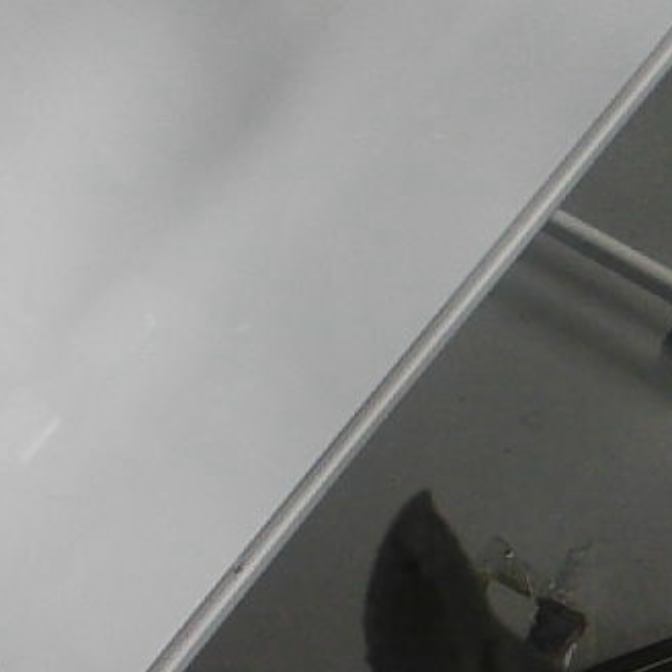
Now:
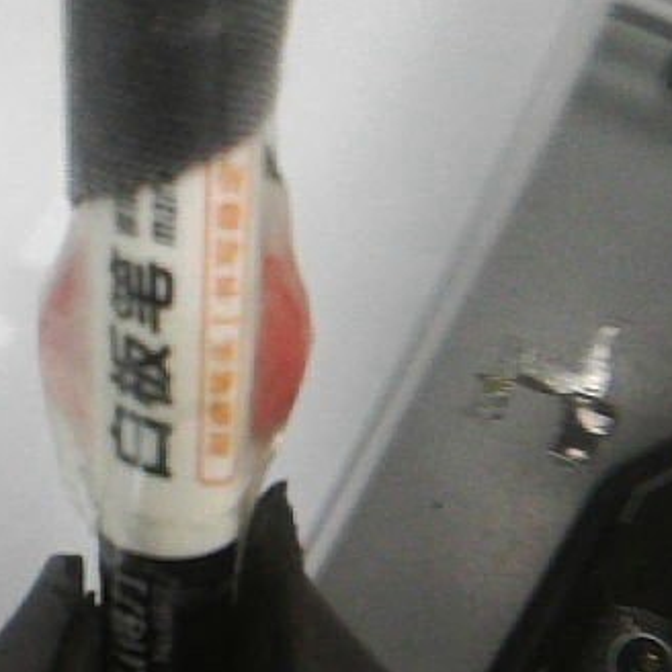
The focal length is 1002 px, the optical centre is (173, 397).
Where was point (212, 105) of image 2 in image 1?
moved
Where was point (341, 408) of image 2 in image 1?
[308, 414]
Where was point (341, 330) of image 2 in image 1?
[316, 347]
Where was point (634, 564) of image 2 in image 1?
out of view
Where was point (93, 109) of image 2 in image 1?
moved
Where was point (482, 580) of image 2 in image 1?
out of view
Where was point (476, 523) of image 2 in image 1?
out of view
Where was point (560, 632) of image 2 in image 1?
out of view
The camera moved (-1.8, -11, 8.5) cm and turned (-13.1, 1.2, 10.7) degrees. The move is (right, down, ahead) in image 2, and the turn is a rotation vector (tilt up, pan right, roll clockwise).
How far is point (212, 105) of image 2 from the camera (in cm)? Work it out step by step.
Same point in image 1: it moved, so can't triangulate
Depth: about 8.1 cm
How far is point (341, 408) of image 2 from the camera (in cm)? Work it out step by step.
Same point in image 1: (308, 414)
Lens distortion: small
Without the rotation = (308, 414) rotated by (13.1, -1.2, -10.7) degrees = (269, 159)
Parallax in y = 159 - 408 = -249 px
Pixels from centre = 159 - 397 = -238 px
Depth = (focal length * move down - pixels from centre * move ahead) / parallax = (1002 * (-11) - (-238) * 8.5) / (-249) = (-11022 - (-2023)) / (-249) = -8999 / (-249) = 36.1 cm
